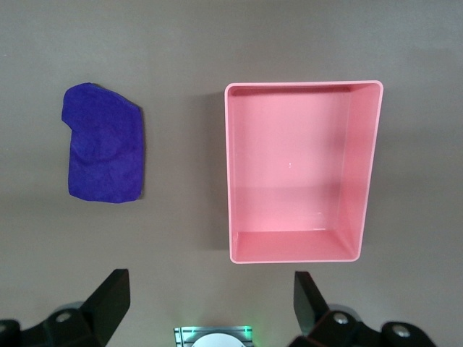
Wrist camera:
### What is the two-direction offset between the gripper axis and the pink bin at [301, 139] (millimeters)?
147mm right / 84mm up

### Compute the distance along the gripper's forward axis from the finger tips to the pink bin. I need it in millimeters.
392mm

